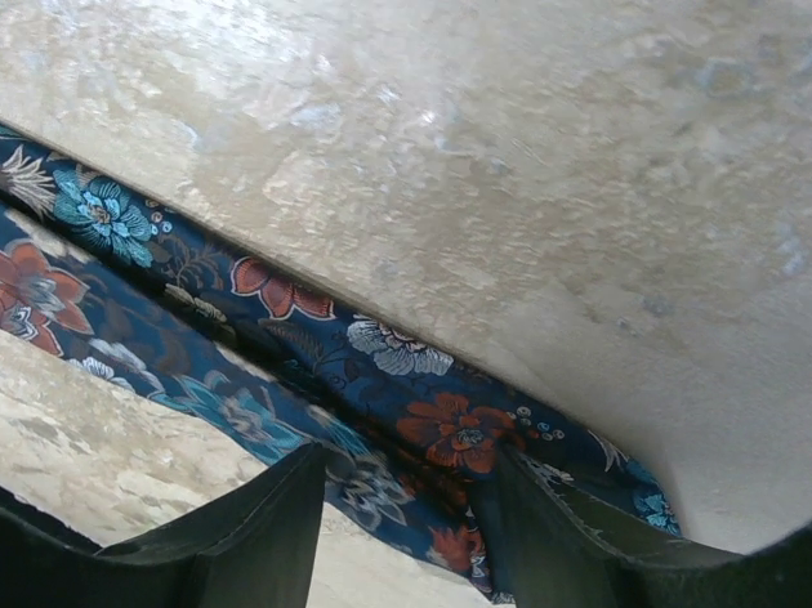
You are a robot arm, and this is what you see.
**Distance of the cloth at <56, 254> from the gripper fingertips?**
11.1 centimetres, roughly.

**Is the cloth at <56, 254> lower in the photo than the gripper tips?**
No.

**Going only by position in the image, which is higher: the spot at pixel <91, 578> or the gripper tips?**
In the image, the gripper tips appear higher than the spot at pixel <91, 578>.

